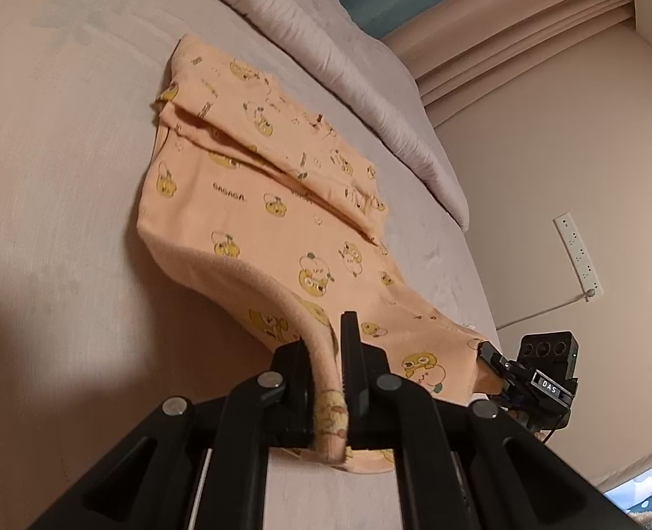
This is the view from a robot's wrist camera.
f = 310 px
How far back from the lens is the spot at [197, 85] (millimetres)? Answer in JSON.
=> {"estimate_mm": 220}
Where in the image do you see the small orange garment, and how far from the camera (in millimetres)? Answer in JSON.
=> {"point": [256, 215], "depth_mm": 260}
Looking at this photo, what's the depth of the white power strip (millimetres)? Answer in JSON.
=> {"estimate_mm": 1030}
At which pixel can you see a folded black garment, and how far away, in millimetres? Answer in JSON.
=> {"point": null, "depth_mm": null}
